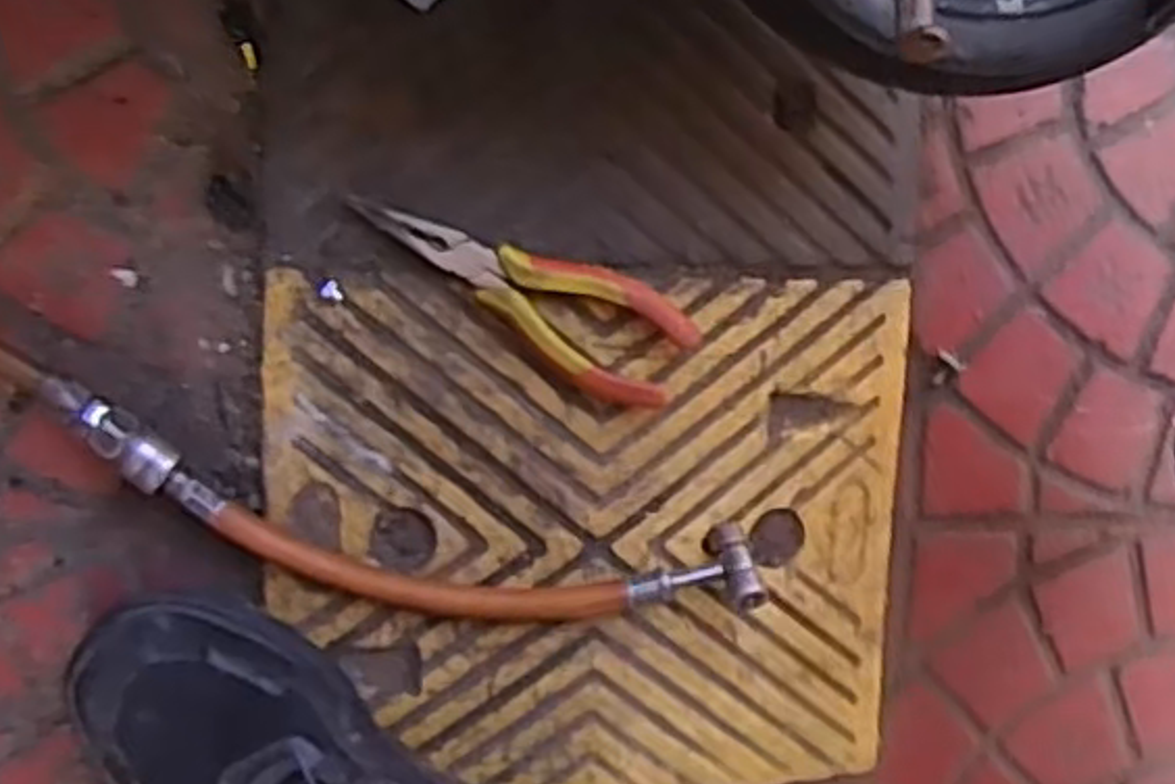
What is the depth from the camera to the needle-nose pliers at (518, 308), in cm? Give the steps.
Edge pixels: (349, 199), (662, 399)
True size parallel to the image plane ≈ 16.3 cm
Apparent size = √((662 - 349)² + (399 - 199)²) = 371 px
Focal length ≈ 1230 px
Depth = focal length × true size / apparent size = 1230 × 16.3 / 371 = 54.0 cm
